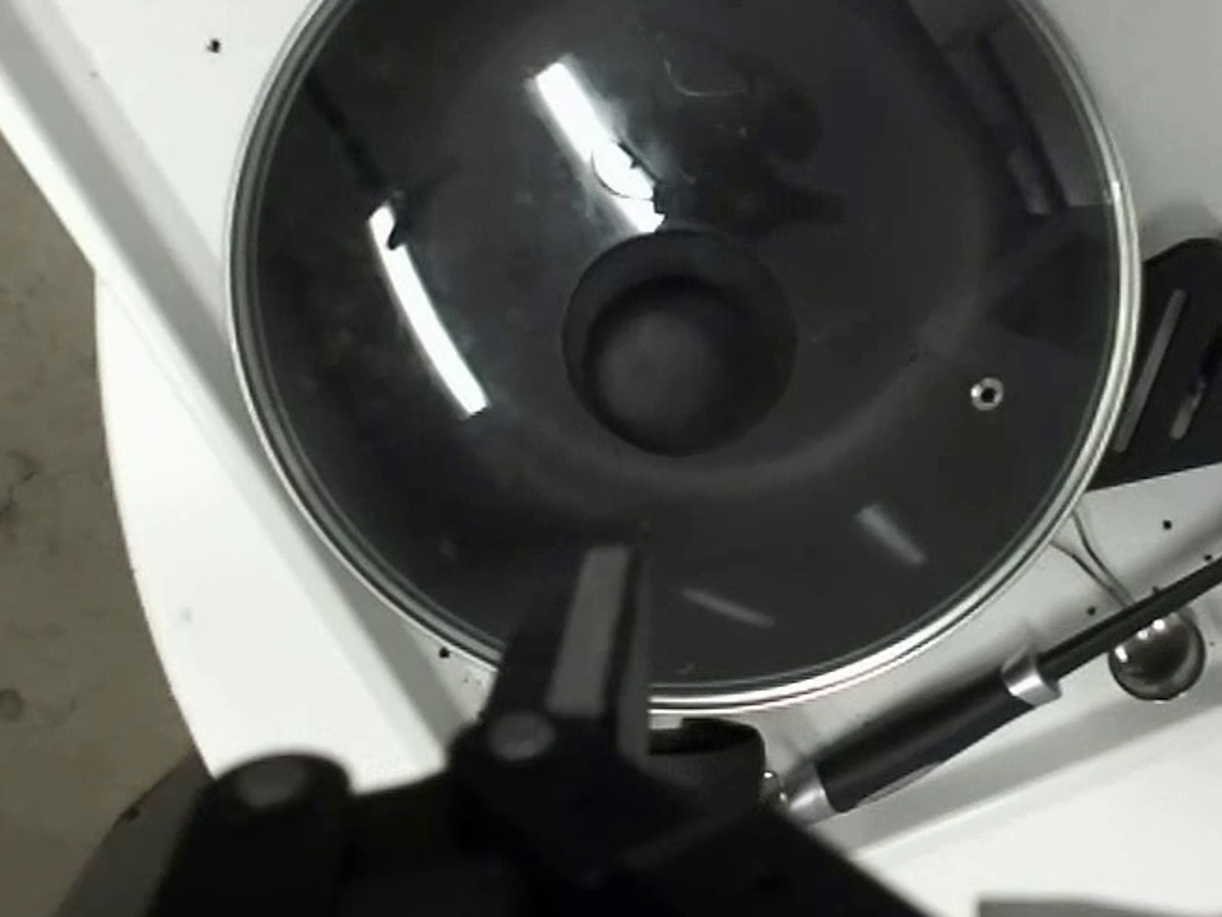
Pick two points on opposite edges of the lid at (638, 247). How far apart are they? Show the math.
Actual size ~ 26.3 cm
Edge pixels: (254, 137), (1120, 387)
Apparent size = sqrt((1120 - 254)**2 + (387 - 137)**2) = 901 px
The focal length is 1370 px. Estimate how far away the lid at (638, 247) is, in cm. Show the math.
Distance = focal length * actual size / apparent size = 1370 * 26.3 / 901 = 40.0 cm
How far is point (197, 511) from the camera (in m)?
0.55
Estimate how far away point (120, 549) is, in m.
1.40
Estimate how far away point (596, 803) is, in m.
0.11
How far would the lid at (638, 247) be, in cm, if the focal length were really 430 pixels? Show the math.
Distance = focal length * actual size / apparent size = 430 * 26.3 / 901 = 12.6 cm
